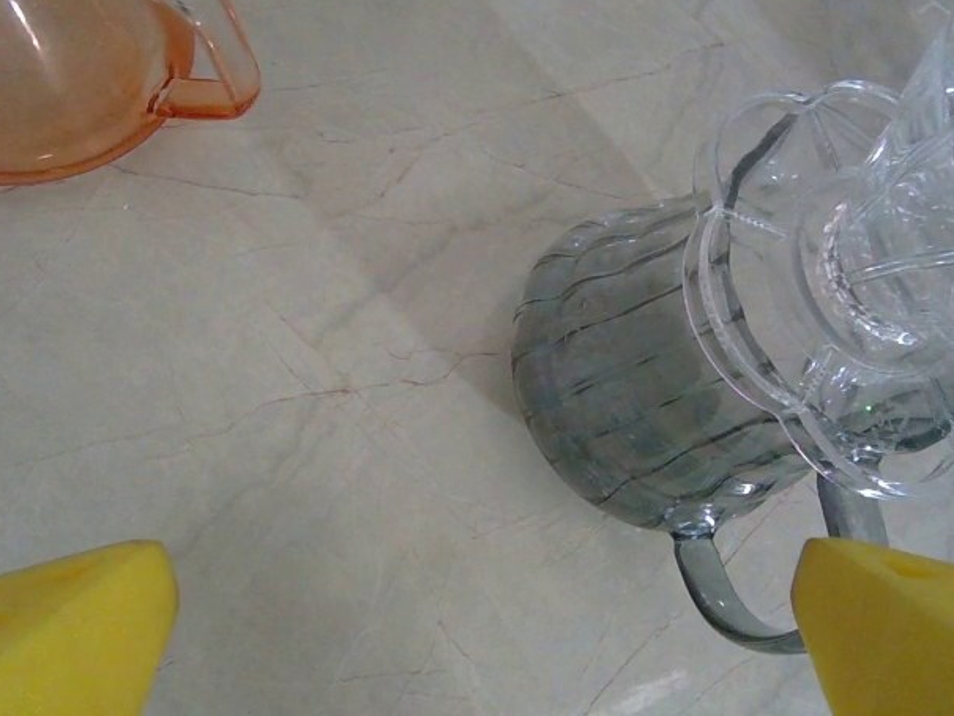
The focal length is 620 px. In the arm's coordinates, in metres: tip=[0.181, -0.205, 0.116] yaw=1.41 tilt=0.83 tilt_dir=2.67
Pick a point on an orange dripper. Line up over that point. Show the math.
Orange dripper: at (76, 70)
Where the gripper would land: (373, 562)
Gap right in the picture ≈ -0.094 m
Gap up in the picture ≈ 0.131 m
Picture right, in the arm's axes = (cos(yaw), sin(yaw)) = (cos(1.41), sin(1.41)) = (0.160, 0.987)
Picture up, in the arm's axes = (-sin(yaw), cos(yaw)) = (-0.987, 0.160)
Move = gap right * picture right + gap up * picture up = -0.094 * (0.160, 0.987) + 0.131 * (-0.987, 0.160) = (-0.144, -0.072) m
Target = tip + move = (0.181, -0.205) + (-0.144, -0.072) = (0.037, -0.277) m
Length of the move = sqrt((-0.144)^2 + (-0.072)^2) = 0.161 m
Lined up to begin with (within 0.02 m)? 0.161 >= 0.02, so no
